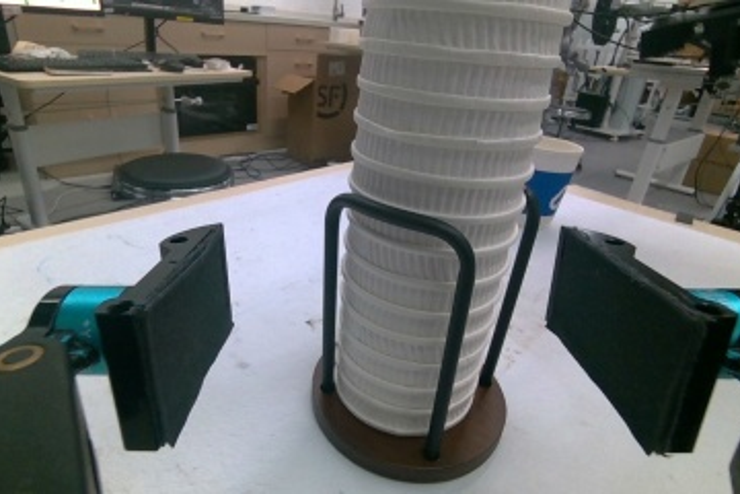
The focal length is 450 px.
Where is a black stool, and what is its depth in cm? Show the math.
Location: (169, 175)
Opposite edges: (114, 175), (233, 175)
Size in pixels = 233 - 114 = 119 px
Actual size ~ 31.3 cm
Distance from the camera = focal length * actual size / size in pixels = 450 * 31.3 / 119 = 118.4 cm
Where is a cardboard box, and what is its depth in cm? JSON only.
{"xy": [323, 95], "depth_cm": 262.3}
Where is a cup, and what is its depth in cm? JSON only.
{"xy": [556, 155], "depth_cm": 45.5}
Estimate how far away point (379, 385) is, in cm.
20.8
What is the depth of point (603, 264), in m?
0.086
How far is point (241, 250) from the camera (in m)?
0.402
